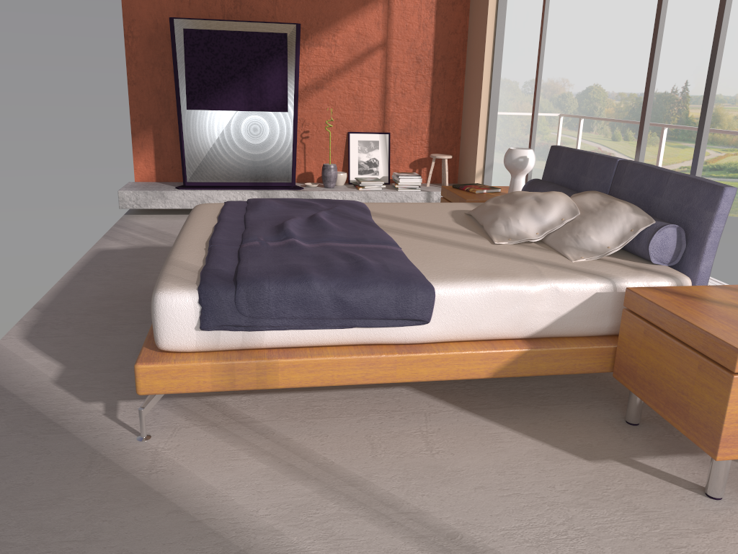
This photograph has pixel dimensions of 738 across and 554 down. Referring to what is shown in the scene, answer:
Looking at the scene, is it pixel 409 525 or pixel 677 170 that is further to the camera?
pixel 677 170

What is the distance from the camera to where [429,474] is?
2.24 meters

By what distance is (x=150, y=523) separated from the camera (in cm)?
195

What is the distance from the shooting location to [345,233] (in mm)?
3153

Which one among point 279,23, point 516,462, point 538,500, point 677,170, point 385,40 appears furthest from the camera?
point 677,170

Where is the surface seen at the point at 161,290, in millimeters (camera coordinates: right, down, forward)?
(-764, 49, 2358)

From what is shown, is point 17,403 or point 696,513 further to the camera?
point 17,403

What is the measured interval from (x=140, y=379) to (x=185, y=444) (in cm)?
29

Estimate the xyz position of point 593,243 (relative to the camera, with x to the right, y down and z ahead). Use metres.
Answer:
(1.04, -0.15, 2.95)

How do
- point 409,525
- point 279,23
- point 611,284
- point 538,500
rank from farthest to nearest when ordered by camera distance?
point 279,23, point 611,284, point 538,500, point 409,525

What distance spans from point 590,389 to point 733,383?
3.19 ft

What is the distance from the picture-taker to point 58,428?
246 centimetres

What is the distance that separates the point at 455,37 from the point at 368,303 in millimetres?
5176

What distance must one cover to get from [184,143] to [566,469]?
16.5 ft

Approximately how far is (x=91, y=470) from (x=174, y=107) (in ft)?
16.5

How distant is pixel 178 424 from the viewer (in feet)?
8.23

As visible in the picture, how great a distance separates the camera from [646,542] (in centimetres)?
193

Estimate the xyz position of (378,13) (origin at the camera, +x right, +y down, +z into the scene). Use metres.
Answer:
(0.09, -2.71, 6.58)

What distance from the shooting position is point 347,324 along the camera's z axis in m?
2.44

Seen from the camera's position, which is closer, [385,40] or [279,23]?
[279,23]

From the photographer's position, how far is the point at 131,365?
3.02 m

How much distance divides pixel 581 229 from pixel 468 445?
1223 millimetres

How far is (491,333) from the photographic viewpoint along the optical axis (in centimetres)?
259
